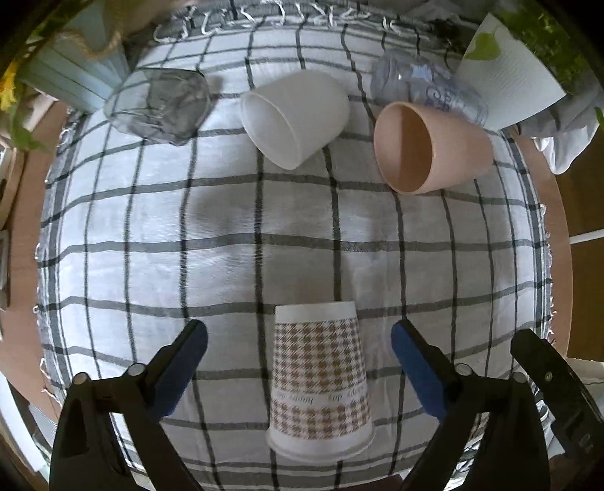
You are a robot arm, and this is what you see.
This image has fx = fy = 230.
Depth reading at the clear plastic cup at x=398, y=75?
I'd estimate 14.1 cm.
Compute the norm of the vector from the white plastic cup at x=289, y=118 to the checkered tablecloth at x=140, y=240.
~15.2 cm
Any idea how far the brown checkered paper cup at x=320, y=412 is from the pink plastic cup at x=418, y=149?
They're about 19.8 cm apart.
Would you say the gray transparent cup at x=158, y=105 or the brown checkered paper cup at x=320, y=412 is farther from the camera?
The gray transparent cup is further.
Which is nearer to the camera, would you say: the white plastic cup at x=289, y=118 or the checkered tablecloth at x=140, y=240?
The white plastic cup is the nearer one.
